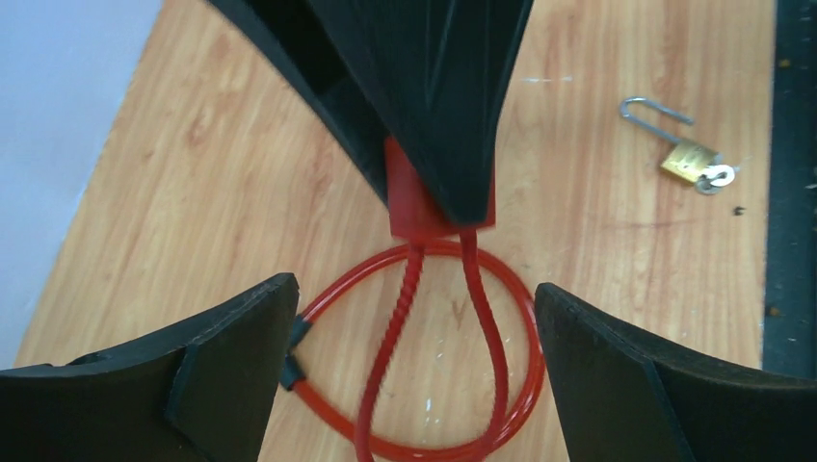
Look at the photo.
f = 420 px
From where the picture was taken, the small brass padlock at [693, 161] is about 0.302 m away.
